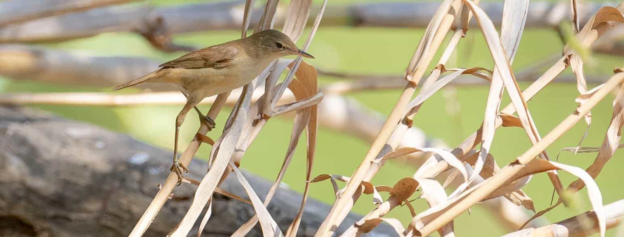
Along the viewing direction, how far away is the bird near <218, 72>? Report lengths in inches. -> Looks like 23.5 in.
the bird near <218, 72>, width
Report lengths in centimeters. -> 3.4 cm or so.
